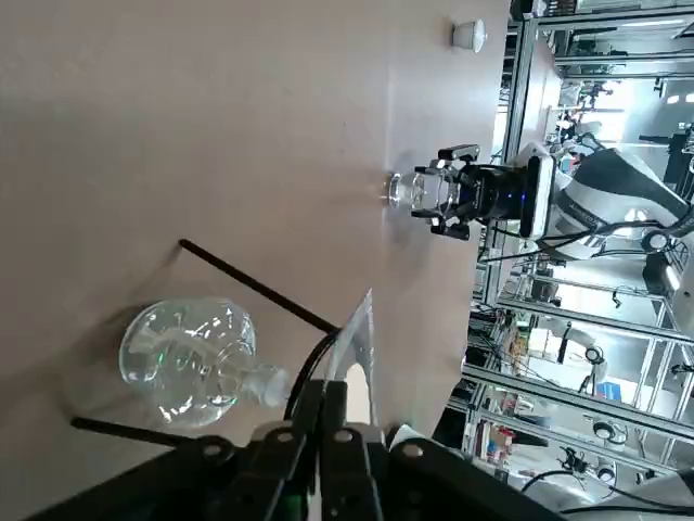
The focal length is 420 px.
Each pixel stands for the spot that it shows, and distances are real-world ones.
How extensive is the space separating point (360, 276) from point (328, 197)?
0.462ft

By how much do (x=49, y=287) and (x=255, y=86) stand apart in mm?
193

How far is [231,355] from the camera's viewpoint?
0.808 feet

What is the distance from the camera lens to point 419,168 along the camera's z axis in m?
0.561

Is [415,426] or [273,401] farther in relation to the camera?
[415,426]

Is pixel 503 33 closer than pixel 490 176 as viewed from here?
No

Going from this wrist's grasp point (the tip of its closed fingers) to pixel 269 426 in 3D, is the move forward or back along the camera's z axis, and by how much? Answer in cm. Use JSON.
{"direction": "back", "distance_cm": 4.3}

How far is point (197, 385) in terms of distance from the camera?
235mm

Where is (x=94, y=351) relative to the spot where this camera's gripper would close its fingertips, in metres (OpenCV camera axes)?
(-0.133, -0.004, 0.076)

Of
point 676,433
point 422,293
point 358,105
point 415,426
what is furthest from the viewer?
point 676,433

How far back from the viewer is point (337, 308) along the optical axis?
0.496 meters

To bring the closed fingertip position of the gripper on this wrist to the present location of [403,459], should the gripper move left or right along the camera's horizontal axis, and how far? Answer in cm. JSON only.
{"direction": "right", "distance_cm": 2.2}

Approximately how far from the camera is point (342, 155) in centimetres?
44.1

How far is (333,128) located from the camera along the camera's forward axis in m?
0.416

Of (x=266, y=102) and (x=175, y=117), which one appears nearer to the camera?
(x=175, y=117)

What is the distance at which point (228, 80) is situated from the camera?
0.932ft

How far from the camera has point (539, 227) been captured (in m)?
0.598

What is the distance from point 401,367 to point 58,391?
0.626 metres

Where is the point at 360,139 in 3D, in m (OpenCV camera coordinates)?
(0.013, -0.143, 0.473)

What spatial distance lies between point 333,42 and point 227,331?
0.288 metres

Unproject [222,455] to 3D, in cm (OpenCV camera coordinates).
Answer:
(-3.1, 4.7, 10.4)

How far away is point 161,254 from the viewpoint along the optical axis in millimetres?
260

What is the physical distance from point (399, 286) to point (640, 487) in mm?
474

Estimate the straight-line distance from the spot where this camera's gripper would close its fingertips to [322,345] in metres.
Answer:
0.057

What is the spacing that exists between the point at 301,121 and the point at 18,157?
226 millimetres

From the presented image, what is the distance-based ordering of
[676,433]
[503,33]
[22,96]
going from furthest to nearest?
[676,433] > [503,33] > [22,96]

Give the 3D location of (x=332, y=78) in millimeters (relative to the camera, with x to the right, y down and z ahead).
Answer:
(-16, -178, 398)
